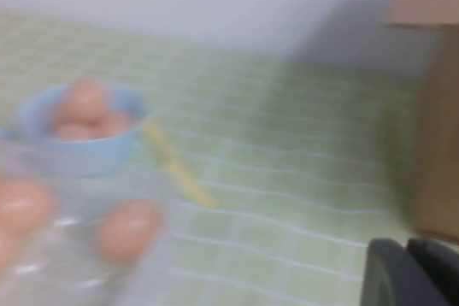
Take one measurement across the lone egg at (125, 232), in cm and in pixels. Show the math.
Physical span ~ 5.3 cm
Edge pixels: (109, 257), (147, 201)
Span in pixels = sqrt((147 - 109)**2 + (257 - 201)**2) = 68 px
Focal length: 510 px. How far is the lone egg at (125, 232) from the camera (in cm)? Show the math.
Distance = focal length * physical span / span in pixels = 510 * 5.3 / 68 = 39.8 cm
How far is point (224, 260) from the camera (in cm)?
40.7
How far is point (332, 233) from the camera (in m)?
0.437
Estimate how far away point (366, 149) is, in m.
0.546
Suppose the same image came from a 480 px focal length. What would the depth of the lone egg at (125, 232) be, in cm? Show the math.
Distance = focal length * physical span / span in pixels = 480 * 5.3 / 68 = 37.4 cm
